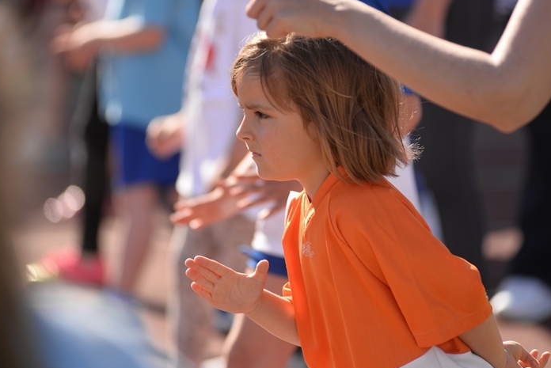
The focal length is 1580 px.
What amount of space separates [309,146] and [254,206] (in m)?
1.77

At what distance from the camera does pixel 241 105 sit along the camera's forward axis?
11.7ft

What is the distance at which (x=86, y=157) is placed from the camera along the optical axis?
1008cm

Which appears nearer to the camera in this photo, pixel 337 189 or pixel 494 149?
pixel 337 189

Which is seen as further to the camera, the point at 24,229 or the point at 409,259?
the point at 409,259

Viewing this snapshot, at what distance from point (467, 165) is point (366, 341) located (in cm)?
374

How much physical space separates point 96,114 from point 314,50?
6645mm

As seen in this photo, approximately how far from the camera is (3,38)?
6.94 feet

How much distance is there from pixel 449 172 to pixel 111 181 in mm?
4374

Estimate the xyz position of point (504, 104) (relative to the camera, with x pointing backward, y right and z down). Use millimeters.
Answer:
(-3141, 455, -159)

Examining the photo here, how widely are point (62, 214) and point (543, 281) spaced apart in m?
7.19

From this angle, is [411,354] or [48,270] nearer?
[411,354]

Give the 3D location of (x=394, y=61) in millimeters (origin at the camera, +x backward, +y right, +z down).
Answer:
(-3098, 233, -240)

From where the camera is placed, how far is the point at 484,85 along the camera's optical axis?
122 inches

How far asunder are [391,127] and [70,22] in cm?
999

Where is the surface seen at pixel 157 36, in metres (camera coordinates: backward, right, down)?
(-7.78, -0.58, -0.73)

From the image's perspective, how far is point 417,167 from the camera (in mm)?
6673

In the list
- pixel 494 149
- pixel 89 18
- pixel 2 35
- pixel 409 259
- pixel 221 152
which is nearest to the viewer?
pixel 2 35

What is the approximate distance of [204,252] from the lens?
5.83 meters

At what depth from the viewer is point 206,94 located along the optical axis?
576cm

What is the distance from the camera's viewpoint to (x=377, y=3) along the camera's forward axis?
3.97 metres

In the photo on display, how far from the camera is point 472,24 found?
6763mm

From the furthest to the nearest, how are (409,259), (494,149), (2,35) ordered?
(494,149)
(409,259)
(2,35)
